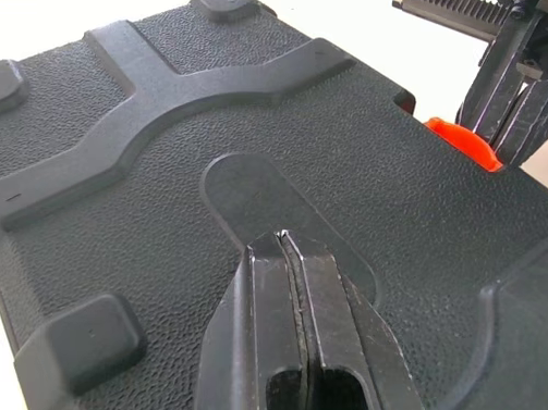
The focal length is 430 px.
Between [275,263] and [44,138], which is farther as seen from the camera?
[44,138]

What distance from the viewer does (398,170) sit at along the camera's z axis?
0.140m

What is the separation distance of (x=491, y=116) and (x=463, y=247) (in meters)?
0.046

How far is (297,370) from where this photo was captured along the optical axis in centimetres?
5.7

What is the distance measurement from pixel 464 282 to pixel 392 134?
0.186 feet

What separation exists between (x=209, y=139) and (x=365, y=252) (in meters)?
0.062

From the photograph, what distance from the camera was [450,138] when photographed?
142 millimetres

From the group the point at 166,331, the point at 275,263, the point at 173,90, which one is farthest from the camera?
the point at 173,90

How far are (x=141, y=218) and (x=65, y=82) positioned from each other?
0.265 ft

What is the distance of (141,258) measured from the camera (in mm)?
115

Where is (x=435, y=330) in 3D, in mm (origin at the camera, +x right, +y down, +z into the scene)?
(40, 31, 107)

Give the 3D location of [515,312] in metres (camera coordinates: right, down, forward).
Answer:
(0.062, 0.028, 0.113)

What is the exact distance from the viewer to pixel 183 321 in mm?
104

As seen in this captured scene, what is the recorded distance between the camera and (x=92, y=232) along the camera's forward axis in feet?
0.396

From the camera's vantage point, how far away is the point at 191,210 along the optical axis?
0.125 metres

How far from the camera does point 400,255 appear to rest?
0.120 meters

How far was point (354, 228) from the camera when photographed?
0.409ft

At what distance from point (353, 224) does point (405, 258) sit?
0.017m

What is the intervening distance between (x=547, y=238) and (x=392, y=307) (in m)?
0.054

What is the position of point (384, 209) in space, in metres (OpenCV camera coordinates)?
(0.032, 0.001, 0.130)

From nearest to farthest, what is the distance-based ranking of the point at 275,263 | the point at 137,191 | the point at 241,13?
1. the point at 275,263
2. the point at 137,191
3. the point at 241,13

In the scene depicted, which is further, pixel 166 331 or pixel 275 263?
pixel 166 331

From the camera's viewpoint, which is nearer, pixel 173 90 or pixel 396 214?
pixel 396 214
